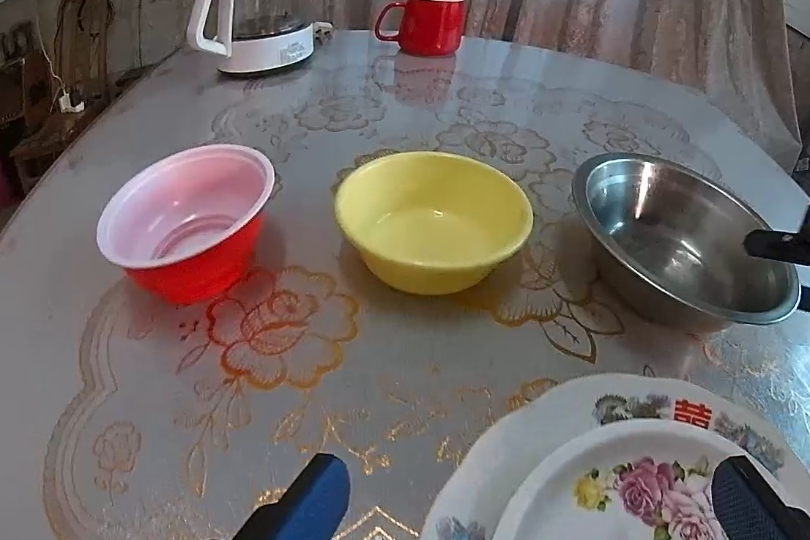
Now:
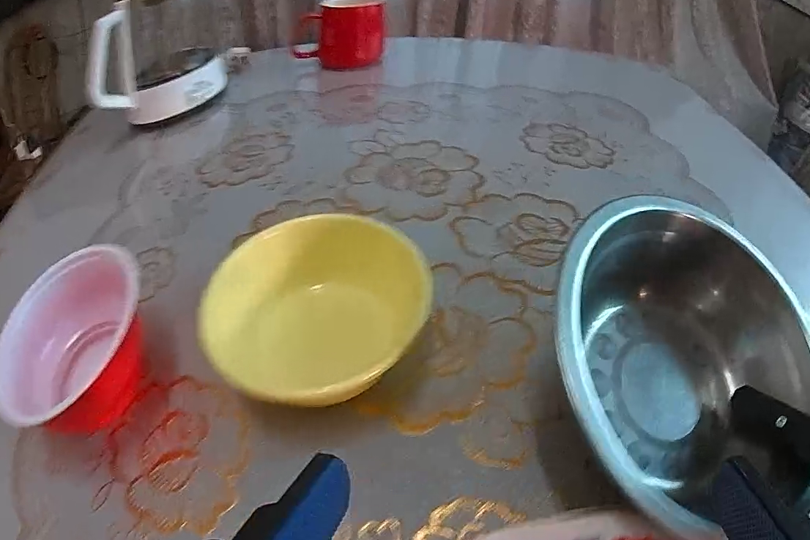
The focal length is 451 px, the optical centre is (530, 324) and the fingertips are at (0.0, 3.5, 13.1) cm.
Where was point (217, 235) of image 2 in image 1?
[319, 168]
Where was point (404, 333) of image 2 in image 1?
[511, 241]
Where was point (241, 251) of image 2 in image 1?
[369, 166]
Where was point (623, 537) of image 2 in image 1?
[685, 400]
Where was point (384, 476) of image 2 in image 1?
[481, 353]
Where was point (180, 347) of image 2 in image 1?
[289, 244]
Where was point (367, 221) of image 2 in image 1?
[475, 162]
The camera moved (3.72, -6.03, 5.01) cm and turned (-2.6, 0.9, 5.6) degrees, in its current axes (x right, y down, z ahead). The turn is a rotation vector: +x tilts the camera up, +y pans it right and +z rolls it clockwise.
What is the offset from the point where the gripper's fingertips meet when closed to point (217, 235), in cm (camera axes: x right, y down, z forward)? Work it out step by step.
Match in image 1: (319, 168)
Lens distortion: too large to triangulate
Depth ≈ 25.5 cm
Right of the camera ≈ -21.9 cm
Down from the camera ≈ -6.3 cm
From the fingertips = (right, down, depth) - fingertips = (-21.9, -6.3, 25.5) - (0.0, 3.5, 13.1) = (-21.9, -9.8, 12.4) cm
If I closed now, would that point be between the fingertips? no
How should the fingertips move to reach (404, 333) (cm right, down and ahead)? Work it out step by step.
Match in image 1: (511, 241)
Lens distortion: small
Corrected for the turn = (511, 241) rotated by (2.6, -0.9, -5.6) degrees = (495, 222)
Parallax in y = 222 - 333 = -111 px
Pixels from centre = 222 - 324 = -102 px
Depth = (focal length × move down - pixels from centre × move ahead) / parallax = (451 × (-6.03) - (-102) × 5.01) / (-111) = (-2719.53 - (-511.02)) / (-111) = -2208.51 / (-111) = 19.9 cm
Right of the camera = (x - centre x) × depth / focal length = (404 - 530) × 19.9 / 451 = -5.6 cm
Down from the camera = (y - centre y) × depth / focal length = (333 - 324) × 19.9 / 451 = 0.4 cm
From the fingertips = (right, down, depth) - fingertips = (-5.6, 0.4, 19.9) - (0.0, 3.5, 13.1) = (-5.6, -3.1, 6.8) cm
If I closed now, would that point be between the fingertips? no
